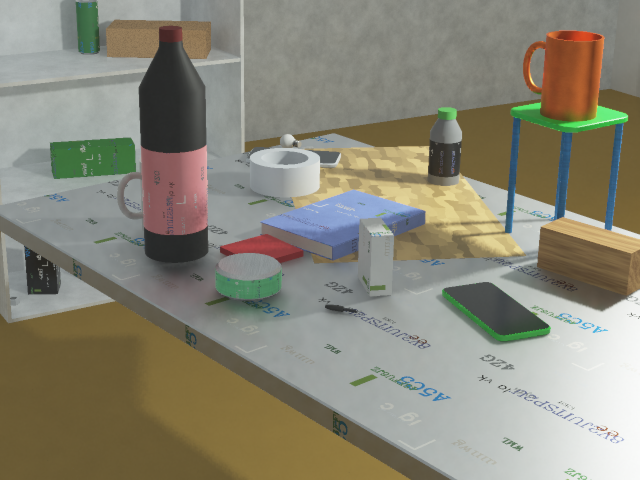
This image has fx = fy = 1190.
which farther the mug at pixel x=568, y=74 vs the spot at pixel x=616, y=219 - The spot at pixel x=616, y=219
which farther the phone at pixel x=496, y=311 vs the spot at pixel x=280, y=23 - The spot at pixel x=280, y=23
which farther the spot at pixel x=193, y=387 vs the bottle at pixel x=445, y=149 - The spot at pixel x=193, y=387
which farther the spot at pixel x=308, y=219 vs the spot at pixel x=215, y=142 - The spot at pixel x=215, y=142
